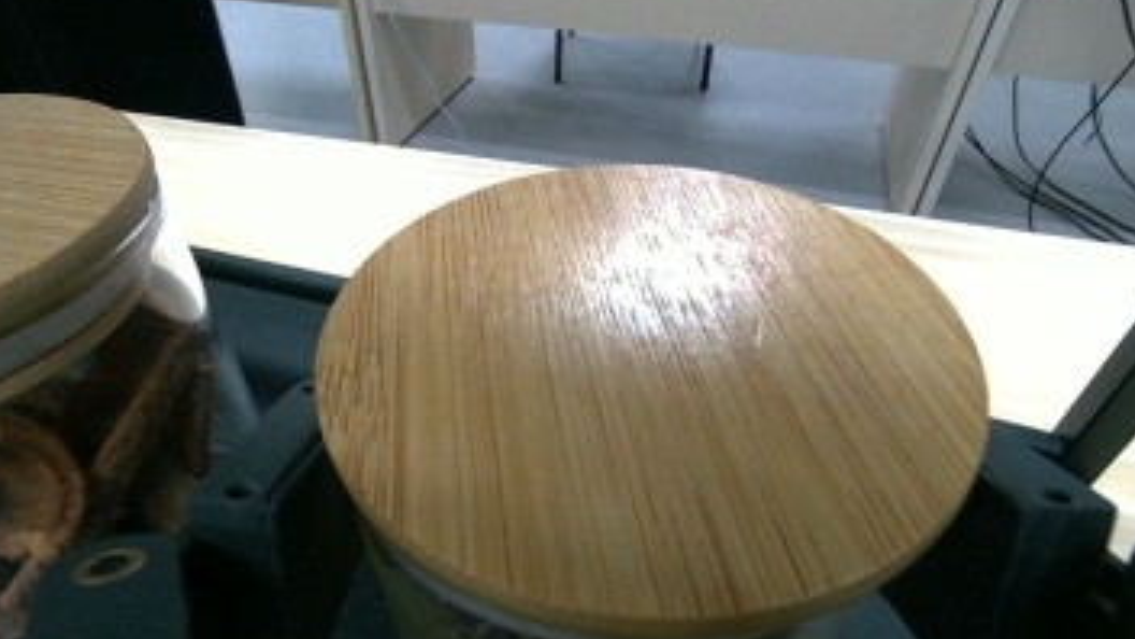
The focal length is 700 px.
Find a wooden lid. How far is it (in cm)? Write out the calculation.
Pixel: (652, 388)
Edges: (320, 403), (985, 403)
Size in the image = 985 - 320 = 665 px
Actual size: about 5.3 cm
Depth = focal length * actual size / size in the image = 700 * 5.3 / 665 = 5.6 cm
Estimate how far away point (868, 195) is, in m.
1.572
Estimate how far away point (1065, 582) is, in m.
0.066
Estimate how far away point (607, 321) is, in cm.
6.3
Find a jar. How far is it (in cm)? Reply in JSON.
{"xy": [37, 363], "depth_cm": 8.7}
